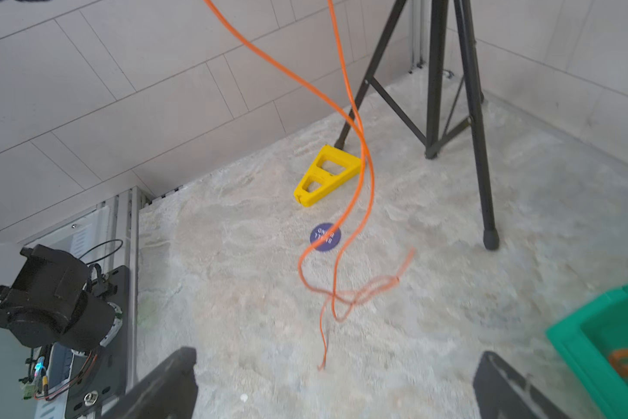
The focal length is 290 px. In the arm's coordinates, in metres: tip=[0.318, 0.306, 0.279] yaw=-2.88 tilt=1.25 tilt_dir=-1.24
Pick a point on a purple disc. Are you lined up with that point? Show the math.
Purple disc: at (319, 231)
Going straight down, the gripper lands: below the image
Offset right in the image ≈ -0.073 m
Offset up in the image ≈ 0.263 m
Image right, in the arm's axes = (cos(yaw), sin(yaw)) = (cos(-2.88), sin(-2.88)) = (-0.966, -0.259)
Image up, in the arm's axes = (-sin(yaw), cos(yaw)) = (0.259, -0.966)
Move = offset right * image right + offset up * image up = -0.073 * (-0.966, -0.259) + 0.263 * (0.259, -0.966) = (0.139, -0.235) m
New position = tip + move = (0.318, 0.306) + (0.139, -0.235) = (0.457, 0.071) m
Distance to move = sqrt(0.139^2 + (-0.235)^2) = 0.273 m
Lined up (within 0.02 m)? 0.273 >= 0.02, so no
